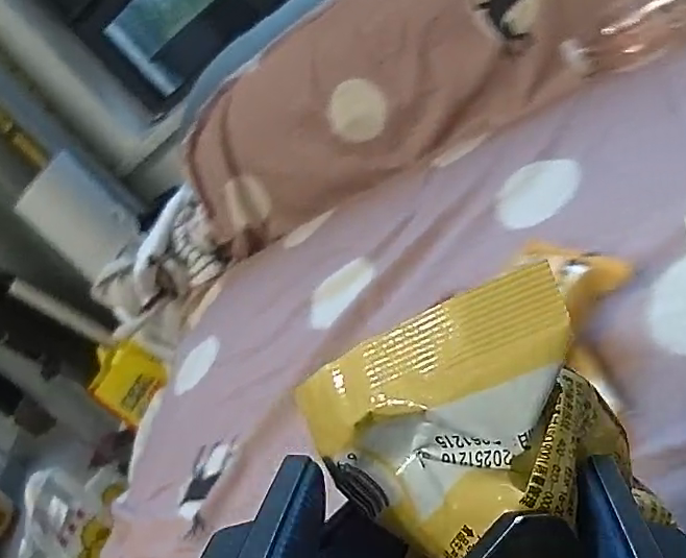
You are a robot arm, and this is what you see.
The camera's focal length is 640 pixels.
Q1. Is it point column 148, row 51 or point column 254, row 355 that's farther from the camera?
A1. Point column 148, row 51

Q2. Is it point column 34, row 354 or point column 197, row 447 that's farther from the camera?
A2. Point column 34, row 354

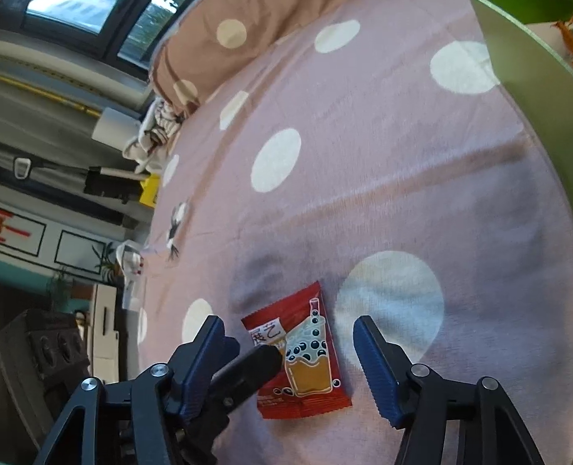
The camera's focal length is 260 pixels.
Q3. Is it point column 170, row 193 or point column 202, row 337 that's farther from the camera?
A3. Point column 170, row 193

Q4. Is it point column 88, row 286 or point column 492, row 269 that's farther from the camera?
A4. Point column 88, row 286

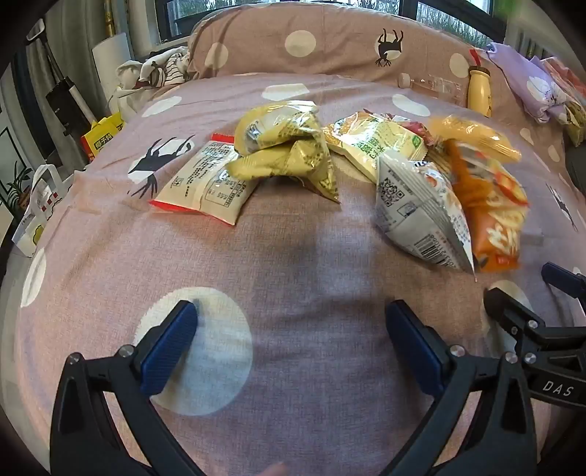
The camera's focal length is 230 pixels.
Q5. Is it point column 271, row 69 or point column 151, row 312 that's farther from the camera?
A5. Point column 271, row 69

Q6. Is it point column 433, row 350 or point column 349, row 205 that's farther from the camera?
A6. Point column 349, row 205

